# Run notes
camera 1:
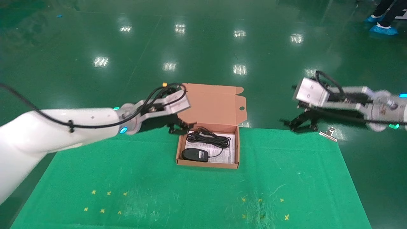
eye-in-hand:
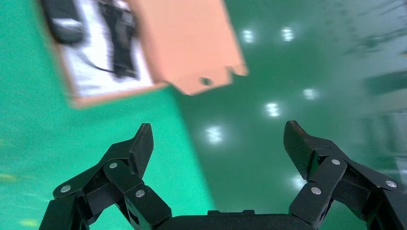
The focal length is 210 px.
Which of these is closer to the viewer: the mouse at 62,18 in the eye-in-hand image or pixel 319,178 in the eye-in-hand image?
pixel 319,178 in the eye-in-hand image
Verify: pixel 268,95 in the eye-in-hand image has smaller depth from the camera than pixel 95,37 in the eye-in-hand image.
no
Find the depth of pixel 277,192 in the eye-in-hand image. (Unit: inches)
24.8
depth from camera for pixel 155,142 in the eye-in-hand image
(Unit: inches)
18.0
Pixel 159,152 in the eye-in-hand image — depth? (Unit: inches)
17.9
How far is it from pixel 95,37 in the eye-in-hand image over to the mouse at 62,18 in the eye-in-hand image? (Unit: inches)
2.4
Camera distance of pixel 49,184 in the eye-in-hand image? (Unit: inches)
13.4
